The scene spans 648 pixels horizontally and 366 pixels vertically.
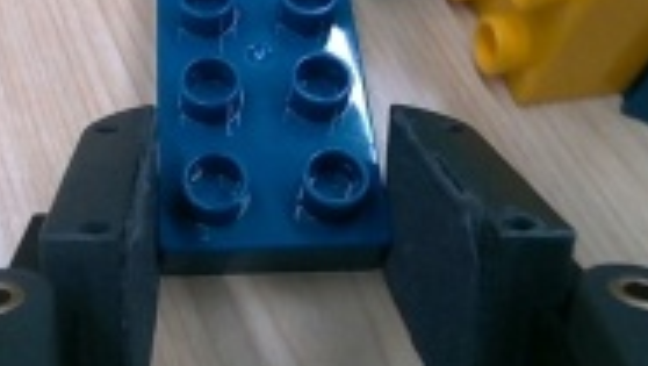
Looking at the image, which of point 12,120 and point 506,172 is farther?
point 12,120

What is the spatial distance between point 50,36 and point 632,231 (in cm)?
9.8

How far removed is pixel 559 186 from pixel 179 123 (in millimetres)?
63

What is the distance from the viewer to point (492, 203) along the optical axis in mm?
76

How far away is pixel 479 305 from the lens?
7.5 centimetres

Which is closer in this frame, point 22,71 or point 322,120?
point 322,120

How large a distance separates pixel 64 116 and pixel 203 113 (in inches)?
1.47

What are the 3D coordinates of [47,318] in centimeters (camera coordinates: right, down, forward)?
(-2.3, 1.1, 6.2)

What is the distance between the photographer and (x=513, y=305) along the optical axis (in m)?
0.075

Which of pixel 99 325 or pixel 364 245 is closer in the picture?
pixel 99 325

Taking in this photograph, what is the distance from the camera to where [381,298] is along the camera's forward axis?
0.105 m

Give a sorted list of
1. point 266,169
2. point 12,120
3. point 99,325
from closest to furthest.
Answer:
1. point 99,325
2. point 266,169
3. point 12,120

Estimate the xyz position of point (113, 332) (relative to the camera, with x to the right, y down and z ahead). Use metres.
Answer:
(-0.020, 0.014, 0.070)

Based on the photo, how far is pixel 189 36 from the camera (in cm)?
10.0

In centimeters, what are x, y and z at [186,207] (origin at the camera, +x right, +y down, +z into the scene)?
(-1.6, 0.3, 8.8)

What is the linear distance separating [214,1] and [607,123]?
6.9cm

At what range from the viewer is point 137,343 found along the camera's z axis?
2.99 inches

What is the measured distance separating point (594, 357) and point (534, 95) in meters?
0.067

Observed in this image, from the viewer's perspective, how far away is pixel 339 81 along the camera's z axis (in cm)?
9.7

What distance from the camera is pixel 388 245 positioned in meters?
0.093

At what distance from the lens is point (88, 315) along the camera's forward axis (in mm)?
69

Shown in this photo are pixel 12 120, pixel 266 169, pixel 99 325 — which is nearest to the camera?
pixel 99 325

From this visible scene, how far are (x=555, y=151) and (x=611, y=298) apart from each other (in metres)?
0.060
